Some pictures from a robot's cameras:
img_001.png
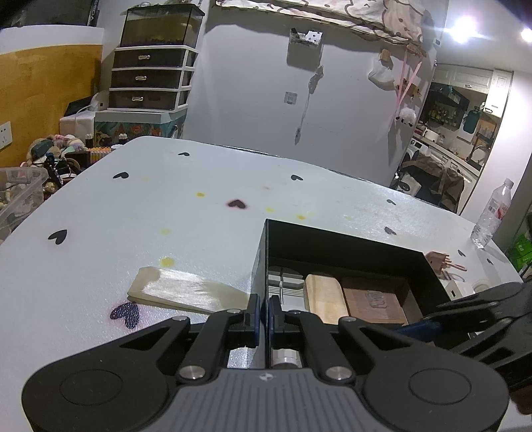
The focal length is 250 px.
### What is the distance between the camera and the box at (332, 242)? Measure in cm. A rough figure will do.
24 centimetres

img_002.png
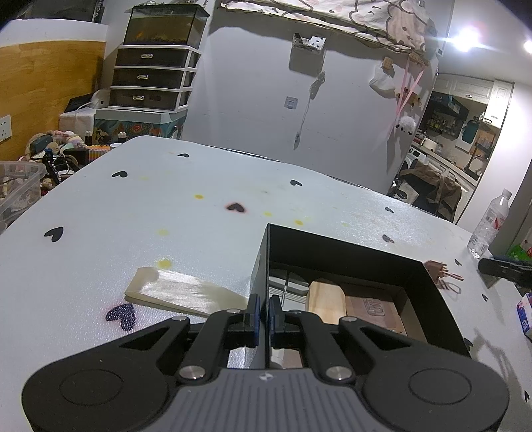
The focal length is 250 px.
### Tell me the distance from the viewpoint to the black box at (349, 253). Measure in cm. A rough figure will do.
25 centimetres

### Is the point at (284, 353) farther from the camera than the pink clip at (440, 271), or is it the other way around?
The pink clip at (440, 271)

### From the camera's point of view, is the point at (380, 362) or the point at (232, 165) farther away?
The point at (232, 165)

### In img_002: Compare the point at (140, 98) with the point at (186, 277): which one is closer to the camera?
The point at (186, 277)

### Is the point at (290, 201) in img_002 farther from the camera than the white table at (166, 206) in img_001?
Yes

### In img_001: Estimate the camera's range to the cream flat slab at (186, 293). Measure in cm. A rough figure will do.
22 centimetres

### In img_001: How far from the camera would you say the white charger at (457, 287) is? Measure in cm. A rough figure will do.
29 centimetres

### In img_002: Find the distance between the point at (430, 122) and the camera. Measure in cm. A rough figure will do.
262 centimetres

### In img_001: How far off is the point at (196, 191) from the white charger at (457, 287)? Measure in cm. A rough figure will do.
44 centimetres

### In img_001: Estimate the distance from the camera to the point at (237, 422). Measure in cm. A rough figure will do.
4 centimetres

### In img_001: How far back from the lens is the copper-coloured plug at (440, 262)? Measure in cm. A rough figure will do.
34 centimetres

